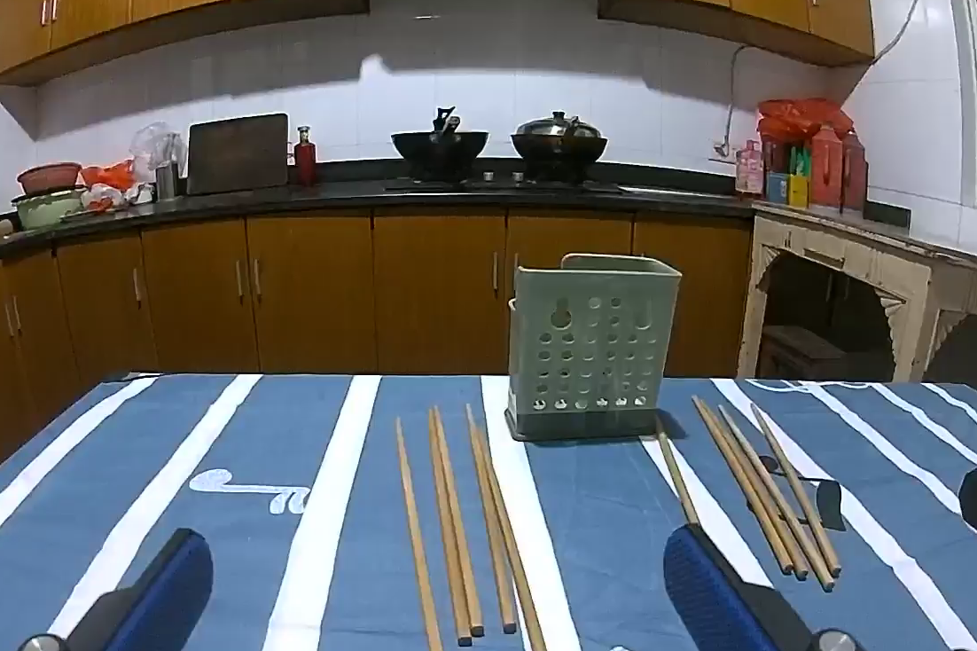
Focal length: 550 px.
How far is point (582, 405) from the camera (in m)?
0.447
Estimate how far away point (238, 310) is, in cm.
160.4
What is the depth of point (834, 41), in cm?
136.7
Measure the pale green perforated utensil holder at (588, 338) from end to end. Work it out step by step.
Real size ≈ 15.8 cm
Endpoints: (592, 437), (595, 255)
Size in the image = √((595 − 592)² + (437 − 255)²) = 182 px
